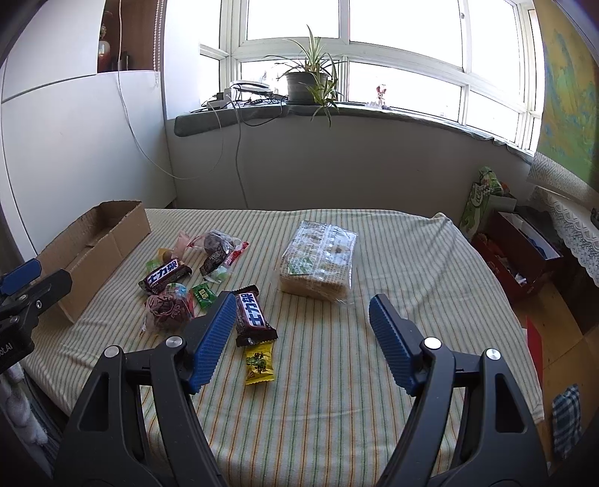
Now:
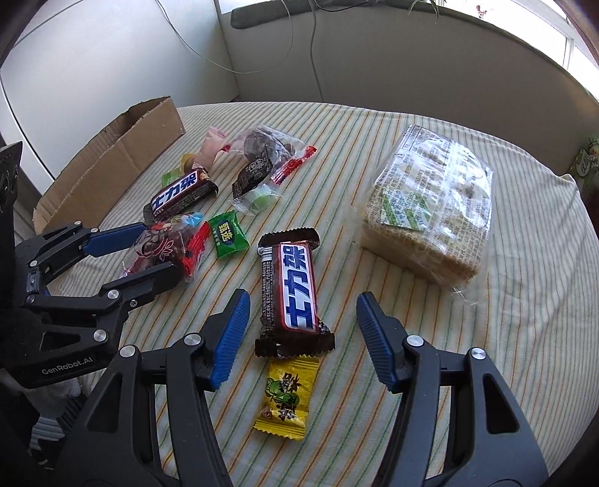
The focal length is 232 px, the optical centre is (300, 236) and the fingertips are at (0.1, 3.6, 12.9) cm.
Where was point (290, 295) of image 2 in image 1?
[250, 313]
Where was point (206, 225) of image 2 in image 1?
[190, 291]
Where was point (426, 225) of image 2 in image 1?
[310, 270]
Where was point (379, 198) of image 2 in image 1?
[285, 262]
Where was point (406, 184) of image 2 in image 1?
[298, 253]
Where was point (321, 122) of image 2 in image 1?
[249, 225]
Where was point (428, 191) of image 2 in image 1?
[310, 255]
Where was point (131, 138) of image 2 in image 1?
[118, 232]
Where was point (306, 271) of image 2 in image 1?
[255, 302]
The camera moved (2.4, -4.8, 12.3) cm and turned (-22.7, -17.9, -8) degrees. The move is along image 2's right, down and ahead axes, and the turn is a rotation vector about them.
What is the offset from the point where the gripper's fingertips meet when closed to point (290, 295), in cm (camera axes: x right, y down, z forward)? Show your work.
In image 1: (250, 313)
Lens distortion: small
Corrected for the turn = (250, 313) rotated by (22.7, 17.9, 8) degrees = (321, 215)
Shift in y = 215 − 295 = -80 px
Pixels from centre = 215 − 236 = -21 px
Depth = (focal length × move down − pixels from centre × move ahead) / shift = (232 × (-4.8) − (-21) × 12.3) / (-80) = (-1113.6 − (-258.3)) / (-80) = -855.3 / (-80) = 10.7 cm
Right of the camera = (x − centre x) × depth / focal length = (290 − 300) × 10.7 / 232 = -0.5 cm
Down from the camera = (y − centre y) × depth / focal length = (295 − 236) × 10.7 / 232 = 2.7 cm
Offset = (right, down, depth) − fingertips = (-0.5, 2.7, 10.7) − (0.1, 3.6, 12.9) = (-0.6, -0.9, -2.2) cm
Between the fingers? maybe
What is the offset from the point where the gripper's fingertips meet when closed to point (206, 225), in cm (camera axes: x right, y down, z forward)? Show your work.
In image 1: (190, 291)
Lens distortion: too large to triangulate
Estimated depth ≈ 16.7 cm
Right of the camera ≈ -7.1 cm
Down from the camera ≈ -0.8 cm
Offset = (right, down, depth) − fingertips = (-7.1, -0.8, 16.7) − (0.1, 3.6, 12.9) = (-7.2, -4.4, 3.8) cm
Between the fingers? no
